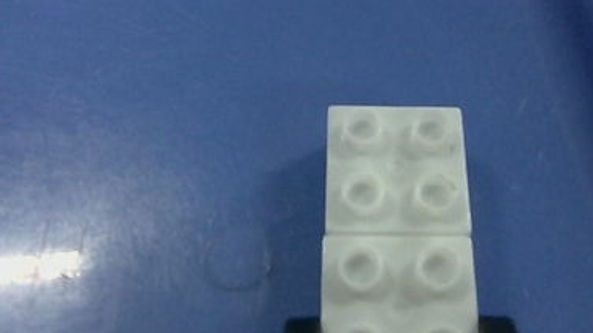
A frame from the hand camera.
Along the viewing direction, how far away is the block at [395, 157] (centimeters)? It's roughly 16.8 centimetres from the lens.
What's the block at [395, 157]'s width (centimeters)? About 3.1 centimetres.
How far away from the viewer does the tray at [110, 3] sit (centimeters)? I'd estimate 21.6 centimetres.
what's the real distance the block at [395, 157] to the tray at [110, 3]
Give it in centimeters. Somewhere around 10.2 centimetres.
